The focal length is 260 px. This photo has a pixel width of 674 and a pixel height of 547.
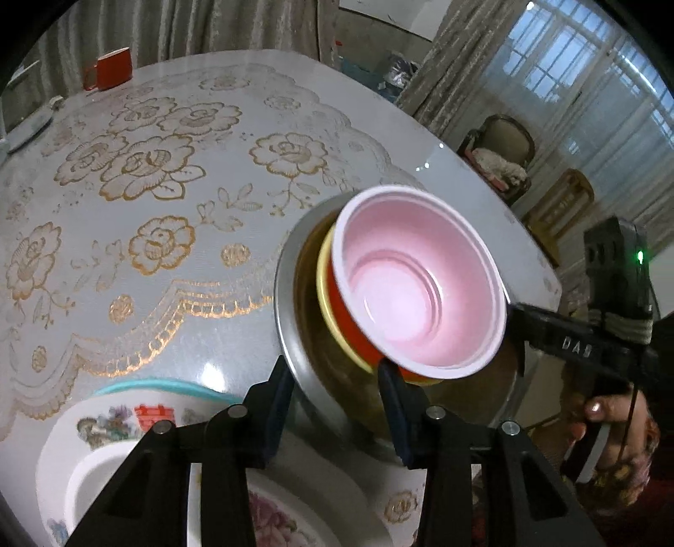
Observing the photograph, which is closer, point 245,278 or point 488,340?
point 488,340

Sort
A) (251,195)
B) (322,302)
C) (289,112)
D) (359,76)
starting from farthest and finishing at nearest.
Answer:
1. (359,76)
2. (289,112)
3. (251,195)
4. (322,302)

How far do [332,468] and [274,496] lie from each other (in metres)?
0.031

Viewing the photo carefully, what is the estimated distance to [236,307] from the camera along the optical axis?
0.159 meters

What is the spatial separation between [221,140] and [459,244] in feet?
0.856

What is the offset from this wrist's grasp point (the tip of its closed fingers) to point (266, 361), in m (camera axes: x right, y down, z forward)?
(-0.041, 0.007, 0.020)

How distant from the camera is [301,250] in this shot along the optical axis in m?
0.128

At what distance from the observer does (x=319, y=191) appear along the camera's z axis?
0.230 metres

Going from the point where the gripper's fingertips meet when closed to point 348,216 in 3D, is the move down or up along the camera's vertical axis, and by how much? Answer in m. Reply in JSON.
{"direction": "up", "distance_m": 0.073}

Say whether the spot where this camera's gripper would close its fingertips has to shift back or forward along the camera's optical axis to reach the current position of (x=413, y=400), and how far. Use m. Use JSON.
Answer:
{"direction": "back", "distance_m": 0.049}

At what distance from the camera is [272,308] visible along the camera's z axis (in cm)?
16.7

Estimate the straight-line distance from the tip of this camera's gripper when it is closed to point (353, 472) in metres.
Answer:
0.077

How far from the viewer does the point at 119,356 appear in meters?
0.118

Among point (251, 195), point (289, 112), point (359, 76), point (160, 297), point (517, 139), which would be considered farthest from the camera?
point (359, 76)

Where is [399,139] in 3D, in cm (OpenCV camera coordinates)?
(10.0, -24.1, 34.3)

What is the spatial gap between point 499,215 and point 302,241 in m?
0.364

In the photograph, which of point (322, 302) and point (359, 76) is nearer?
point (322, 302)

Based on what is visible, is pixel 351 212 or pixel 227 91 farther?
pixel 227 91

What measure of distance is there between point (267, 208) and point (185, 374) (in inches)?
5.61

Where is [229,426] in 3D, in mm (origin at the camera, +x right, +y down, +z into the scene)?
(-31, 40, 66)

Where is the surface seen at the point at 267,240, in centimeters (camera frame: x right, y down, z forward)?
(-5.1, -4.0, 18.9)

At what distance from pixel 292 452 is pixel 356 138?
1.141ft

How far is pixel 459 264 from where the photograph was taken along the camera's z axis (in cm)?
16.1

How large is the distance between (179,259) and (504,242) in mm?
386

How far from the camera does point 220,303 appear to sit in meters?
0.157

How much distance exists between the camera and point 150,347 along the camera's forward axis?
0.424ft

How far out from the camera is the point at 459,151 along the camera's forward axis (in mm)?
1422
